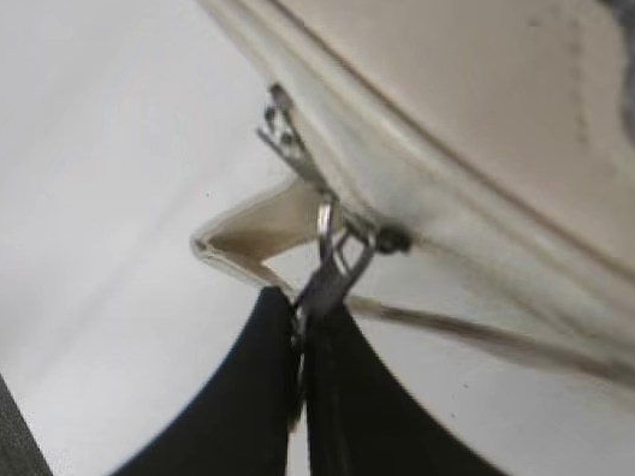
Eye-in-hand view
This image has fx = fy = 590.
Which is nearer to us in this shot, the point at column 71, row 468 or the point at column 563, row 386?
Answer:
The point at column 563, row 386.
Which is nearer to us in this shot, the point at column 60, row 292 or the point at column 339, row 343?
Answer:
The point at column 339, row 343.
Which is nearer to us in this shot, the point at column 7, row 174 or the point at column 517, row 376?
Answer:
The point at column 517, row 376.
is the point at column 262, row 398 closer than 200 mm to the camera
Answer:
Yes.
How far do you reckon the point at column 7, row 174 is from the point at column 563, row 386?
Answer:
200 mm.
